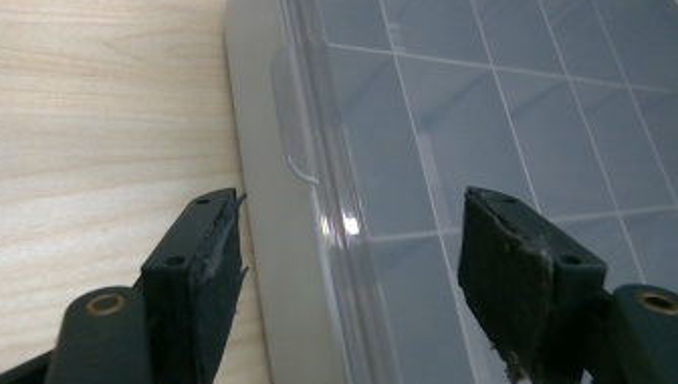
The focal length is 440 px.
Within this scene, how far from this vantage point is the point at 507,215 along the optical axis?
8.8 cm

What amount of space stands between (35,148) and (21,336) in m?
0.070

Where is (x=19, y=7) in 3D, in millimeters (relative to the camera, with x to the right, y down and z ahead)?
(-135, -78, 176)

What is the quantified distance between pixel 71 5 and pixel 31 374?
0.603ft

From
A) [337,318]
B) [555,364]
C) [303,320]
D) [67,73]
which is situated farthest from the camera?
[67,73]

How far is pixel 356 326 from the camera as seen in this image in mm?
114

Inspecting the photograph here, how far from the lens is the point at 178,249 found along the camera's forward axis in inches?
2.84

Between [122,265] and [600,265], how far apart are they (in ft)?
0.519

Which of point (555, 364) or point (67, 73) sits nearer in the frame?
point (555, 364)

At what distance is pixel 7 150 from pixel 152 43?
0.257 feet

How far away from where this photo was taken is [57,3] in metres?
0.184

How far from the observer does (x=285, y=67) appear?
0.138 metres

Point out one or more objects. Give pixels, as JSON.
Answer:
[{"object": "box", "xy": [517, 148]}]

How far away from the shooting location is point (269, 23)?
16.1 centimetres

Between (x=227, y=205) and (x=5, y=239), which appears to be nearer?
(x=227, y=205)

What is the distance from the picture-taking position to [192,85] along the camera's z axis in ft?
0.668

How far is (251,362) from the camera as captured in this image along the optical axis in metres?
0.178

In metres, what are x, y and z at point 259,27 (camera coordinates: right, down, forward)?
(-0.031, -0.065, 0.170)
